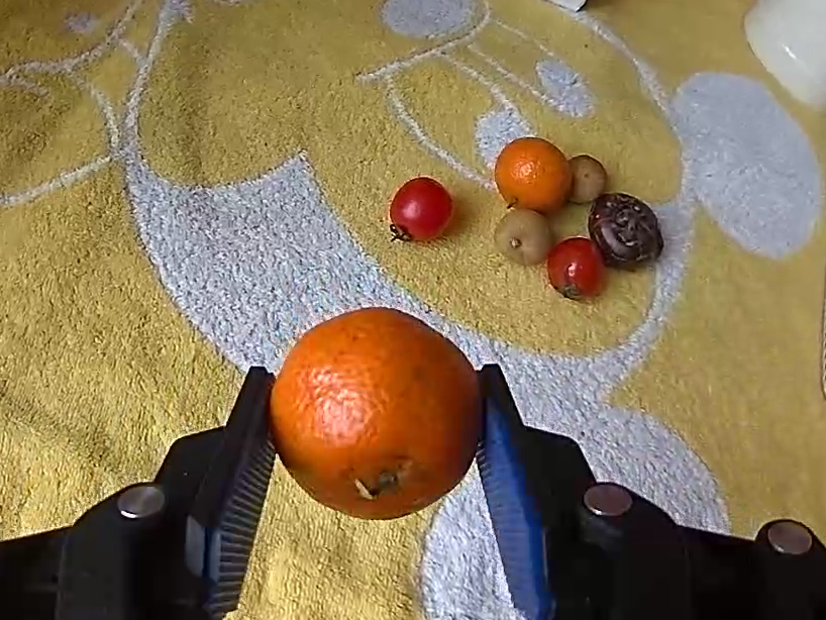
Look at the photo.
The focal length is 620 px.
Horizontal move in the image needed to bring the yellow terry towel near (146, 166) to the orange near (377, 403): right.
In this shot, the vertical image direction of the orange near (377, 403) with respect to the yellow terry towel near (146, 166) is down.
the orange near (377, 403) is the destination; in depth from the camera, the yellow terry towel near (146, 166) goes closer
